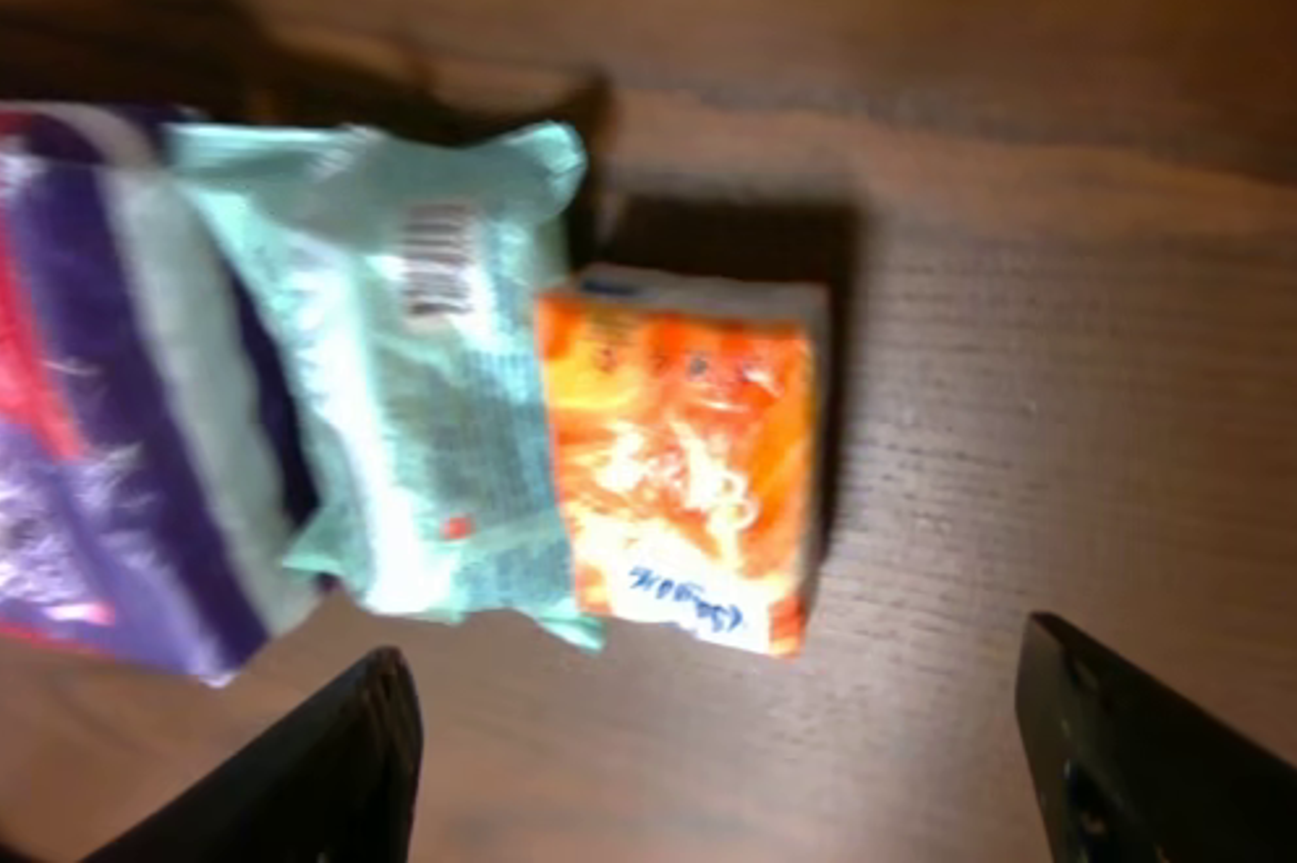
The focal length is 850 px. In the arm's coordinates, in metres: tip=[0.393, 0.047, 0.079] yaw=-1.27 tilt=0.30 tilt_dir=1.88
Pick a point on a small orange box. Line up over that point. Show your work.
Small orange box: pixel (681, 456)
Spot straight below the gripper: (794, 463)
Offset right in the image: about -0.021 m
Offset up in the image: about -0.003 m
Image right, in the arm's axes = (cos(yaw), sin(yaw)) = (cos(-1.27), sin(-1.27)) = (0.296, -0.955)
Image up, in the arm's axes = (-sin(yaw), cos(yaw)) = (0.955, 0.296)
Move = offset right * image right + offset up * image up = -0.021 * (0.296, -0.955) + (-0.003) * (0.955, 0.296) = (-0.009, 0.019) m
Goal = tip + move = (0.393, 0.047) + (-0.009, 0.019) = (0.384, 0.066) m
Distance to move = sqrt((-0.009)^2 + 0.019^2) = 0.021 m
Lined up before moving (within 0.02 m)? 0.021 >= 0.02, so no
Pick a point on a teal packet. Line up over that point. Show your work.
Teal packet: pixel (427, 367)
Spot straight below the gripper: (794, 463)
Offset right in the image: about -0.074 m
Offset up in the image: about 0.006 m
Image right, in the arm's axes = (cos(yaw), sin(yaw)) = (cos(-1.27), sin(-1.27)) = (0.296, -0.955)
Image up, in the arm's axes = (-sin(yaw), cos(yaw)) = (0.955, 0.296)
Move = offset right * image right + offset up * image up = -0.074 * (0.296, -0.955) + 0.006 * (0.955, 0.296) = (-0.016, 0.072) m
Goal = tip + move = (0.393, 0.047) + (-0.016, 0.072) = (0.377, 0.119) m
Distance to move = sqrt((-0.016)^2 + 0.072^2) = 0.074 m
Lined up before moving (within 0.02 m)? 0.074 >= 0.02, so no
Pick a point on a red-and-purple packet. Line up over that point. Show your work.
Red-and-purple packet: pixel (22, 393)
Spot straight below the gripper: (794, 463)
Offset right in the image: about -0.148 m
Offset up in the image: about 0.001 m
Image right, in the arm's axes = (cos(yaw), sin(yaw)) = (cos(-1.27), sin(-1.27)) = (0.296, -0.955)
Image up, in the arm's axes = (-sin(yaw), cos(yaw)) = (0.955, 0.296)
Move = offset right * image right + offset up * image up = -0.148 * (0.296, -0.955) + 0.001 * (0.955, 0.296) = (-0.043, 0.142) m
Goal = tip + move = (0.393, 0.047) + (-0.043, 0.142) = (0.350, 0.189) m
Distance to move = sqrt((-0.043)^2 + 0.142^2) = 0.148 m
Lined up before moving (within 0.02 m)? 0.148 >= 0.02, so no
